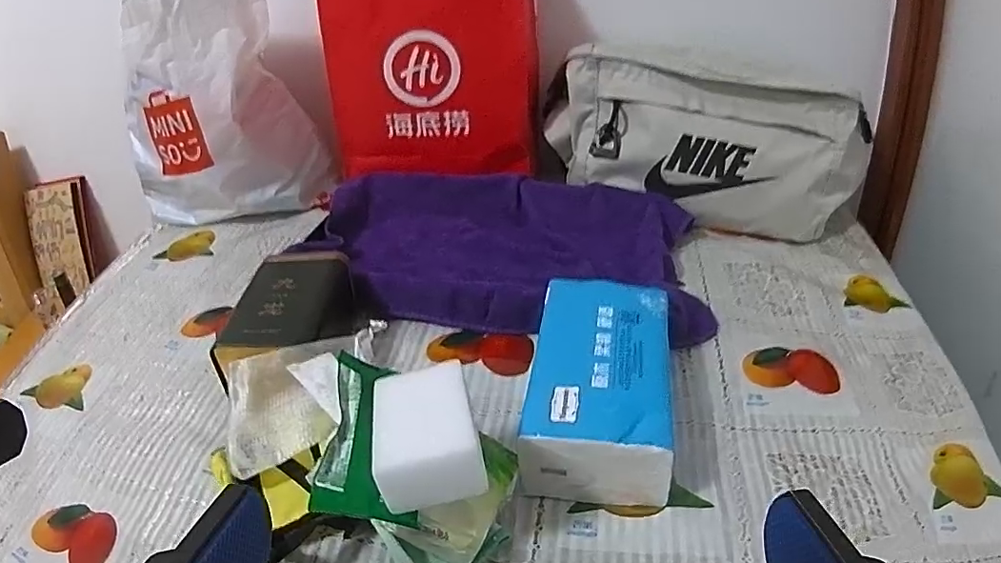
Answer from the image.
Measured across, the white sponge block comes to 5 centimeters.
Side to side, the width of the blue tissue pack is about 8 centimeters.
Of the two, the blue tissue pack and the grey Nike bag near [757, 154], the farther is the grey Nike bag.
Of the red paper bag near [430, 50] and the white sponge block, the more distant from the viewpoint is the red paper bag.
